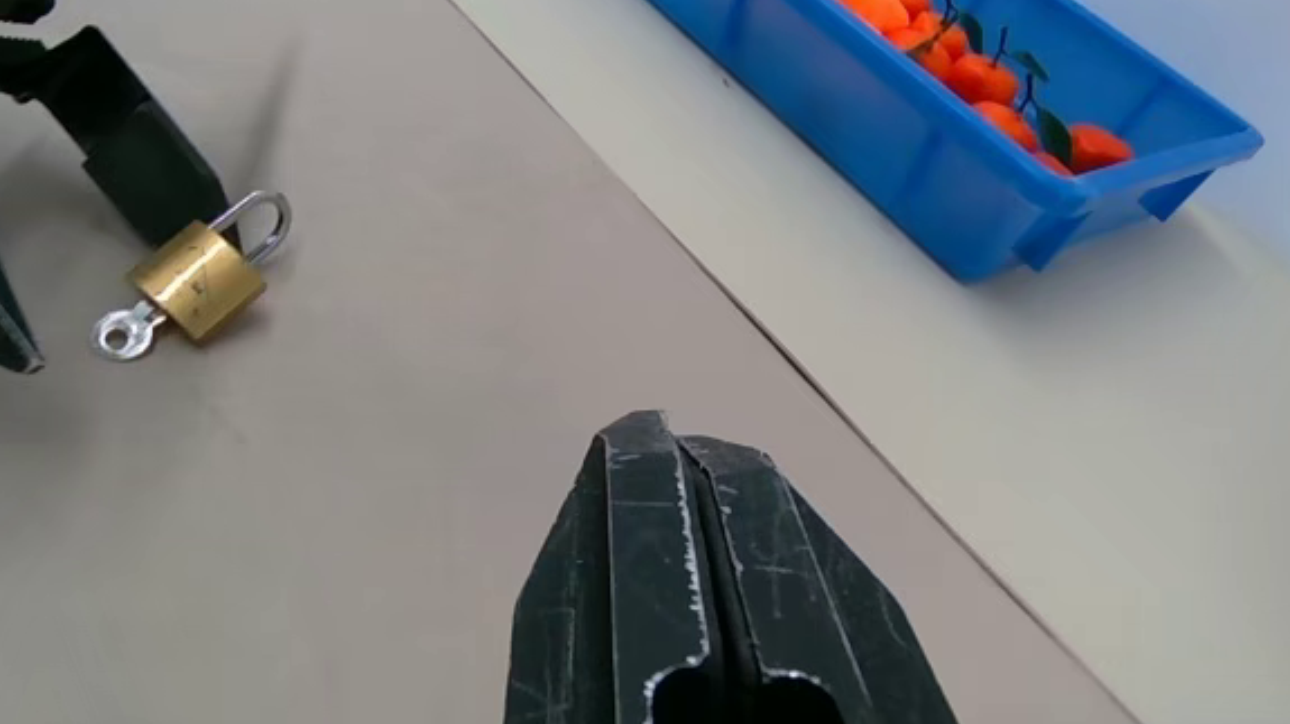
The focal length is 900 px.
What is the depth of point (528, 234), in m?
0.30
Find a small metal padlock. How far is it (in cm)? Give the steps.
Position in the image: (198, 283)
Edges: (168, 244), (227, 321)
Span in the image = sqrt((227 - 168)**2 + (321 - 244)**2) = 97 px
Actual span ~ 2.3 cm
Distance = focal length * actual span / span in the image = 900 * 2.3 / 97 = 21.3 cm
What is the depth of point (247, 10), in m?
0.34
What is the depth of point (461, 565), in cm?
20.8
